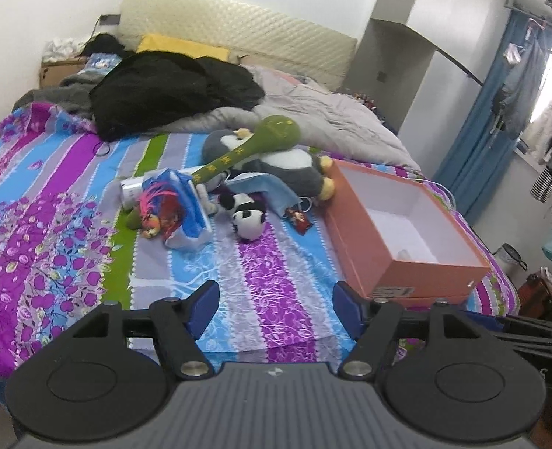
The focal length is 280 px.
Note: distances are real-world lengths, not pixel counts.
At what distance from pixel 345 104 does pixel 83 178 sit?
133.8cm

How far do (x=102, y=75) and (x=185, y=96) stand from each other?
0.607m

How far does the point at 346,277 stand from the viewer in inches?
19.70

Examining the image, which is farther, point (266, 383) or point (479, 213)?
point (479, 213)

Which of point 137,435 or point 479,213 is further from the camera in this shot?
point 479,213

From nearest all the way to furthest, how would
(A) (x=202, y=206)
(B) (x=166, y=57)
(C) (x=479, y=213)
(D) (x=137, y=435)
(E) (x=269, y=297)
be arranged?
1. (D) (x=137, y=435)
2. (E) (x=269, y=297)
3. (A) (x=202, y=206)
4. (B) (x=166, y=57)
5. (C) (x=479, y=213)

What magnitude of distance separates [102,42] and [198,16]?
0.704m

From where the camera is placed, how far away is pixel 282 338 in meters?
0.368

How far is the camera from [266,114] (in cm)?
82.3

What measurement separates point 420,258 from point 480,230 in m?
2.137

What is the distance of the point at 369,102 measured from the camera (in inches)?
83.01

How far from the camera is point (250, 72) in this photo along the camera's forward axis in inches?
42.92

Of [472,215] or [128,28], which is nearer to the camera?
[128,28]

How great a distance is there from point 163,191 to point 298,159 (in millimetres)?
319

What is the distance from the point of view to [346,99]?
4.688ft

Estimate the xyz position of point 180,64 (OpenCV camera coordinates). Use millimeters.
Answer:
(-294, -488, 709)

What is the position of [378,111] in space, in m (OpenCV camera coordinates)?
(0.880, -0.967, 2.111)

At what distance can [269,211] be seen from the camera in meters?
0.610

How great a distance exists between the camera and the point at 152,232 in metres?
0.430

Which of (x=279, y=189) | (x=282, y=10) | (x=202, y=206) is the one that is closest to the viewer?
(x=202, y=206)

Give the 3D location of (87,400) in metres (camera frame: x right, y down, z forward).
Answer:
(-0.042, 0.039, 0.041)

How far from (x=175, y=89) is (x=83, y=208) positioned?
1.393 ft

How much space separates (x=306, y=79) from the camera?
1.475 m
